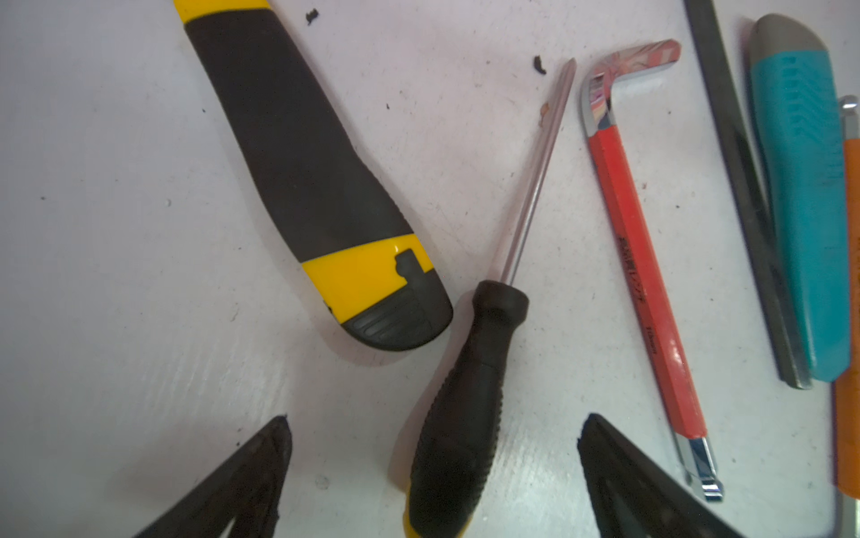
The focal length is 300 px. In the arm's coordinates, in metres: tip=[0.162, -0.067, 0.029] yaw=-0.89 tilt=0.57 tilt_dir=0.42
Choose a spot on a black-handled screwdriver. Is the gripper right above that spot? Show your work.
Black-handled screwdriver: at (455, 451)
Going straight down, the gripper lands at: (427, 429)
Gap right in the picture ≈ 0.008 m
Gap up in the picture ≈ -0.005 m
Picture right, in the arm's axes = (cos(yaw), sin(yaw)) = (cos(-0.89), sin(-0.89)) = (0.629, -0.777)
Picture up, in the arm's axes = (-sin(yaw), cos(yaw)) = (0.777, 0.629)
Move = gap right × picture right + gap up × picture up = 0.008 × (0.629, -0.777) + (-0.005) × (0.777, 0.629) = (0.001, -0.009) m
Goal = tip + move = (0.162, -0.067) + (0.001, -0.009) = (0.163, -0.076) m
Length of the move = √(0.001² + (-0.009)²) = 0.009 m
Lined up (within 0.02 m)? 0.009 < 0.02, so yes
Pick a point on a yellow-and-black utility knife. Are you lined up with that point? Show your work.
Yellow-and-black utility knife: at (341, 225)
Going straight down, the gripper lands at: (427, 429)
Gap right in the picture ≈ -0.029 m
Gap up in the picture ≈ 0.063 m
Picture right, in the arm's axes = (cos(yaw), sin(yaw)) = (cos(-0.89), sin(-0.89)) = (0.629, -0.777)
Picture up, in the arm's axes = (-sin(yaw), cos(yaw)) = (0.777, 0.629)
Move = gap right × picture right + gap up × picture up = -0.029 × (0.629, -0.777) + 0.063 × (0.777, 0.629) = (0.031, 0.062) m
Goal = tip + move = (0.162, -0.067) + (0.031, 0.062) = (0.193, -0.005) m
Length of the move = √(0.031² + 0.062²) = 0.069 m
Lined up (within 0.02 m)? 0.069 ≥ 0.02, so no
